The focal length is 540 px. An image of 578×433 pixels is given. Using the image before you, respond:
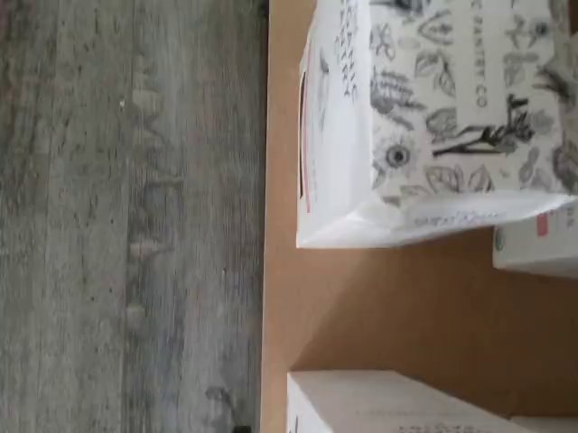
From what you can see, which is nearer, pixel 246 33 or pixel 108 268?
pixel 108 268

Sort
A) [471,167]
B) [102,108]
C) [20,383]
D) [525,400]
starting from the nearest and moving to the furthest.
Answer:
[471,167] < [525,400] < [20,383] < [102,108]

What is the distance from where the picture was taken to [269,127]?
0.345 m

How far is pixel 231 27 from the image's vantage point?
421 mm

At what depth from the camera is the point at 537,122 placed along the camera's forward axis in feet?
0.518

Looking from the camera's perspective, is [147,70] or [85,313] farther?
[147,70]

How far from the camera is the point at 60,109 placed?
394 mm

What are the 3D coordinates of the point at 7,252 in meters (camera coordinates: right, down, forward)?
(-0.199, 0.018, 0.377)

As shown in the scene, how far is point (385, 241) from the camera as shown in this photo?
0.930 feet

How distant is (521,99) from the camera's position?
15.9 centimetres

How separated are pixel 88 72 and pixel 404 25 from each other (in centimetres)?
30.5

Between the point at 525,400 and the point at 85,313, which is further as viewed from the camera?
the point at 85,313

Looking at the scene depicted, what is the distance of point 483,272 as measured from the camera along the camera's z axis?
0.343m

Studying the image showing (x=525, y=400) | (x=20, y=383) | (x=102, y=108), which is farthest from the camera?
(x=102, y=108)

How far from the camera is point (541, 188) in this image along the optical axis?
0.155 metres

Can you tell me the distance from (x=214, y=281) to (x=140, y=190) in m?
0.085

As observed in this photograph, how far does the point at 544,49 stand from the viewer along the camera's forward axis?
0.532 feet

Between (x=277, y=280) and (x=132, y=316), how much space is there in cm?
12.0

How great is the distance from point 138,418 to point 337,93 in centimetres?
28.1

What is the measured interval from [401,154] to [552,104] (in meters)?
0.047

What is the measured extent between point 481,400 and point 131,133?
298 millimetres

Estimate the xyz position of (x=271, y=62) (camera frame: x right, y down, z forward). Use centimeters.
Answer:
(-1.6, -10.5, 35.0)

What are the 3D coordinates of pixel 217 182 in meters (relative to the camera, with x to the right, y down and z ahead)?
(-0.059, -0.033, 0.405)
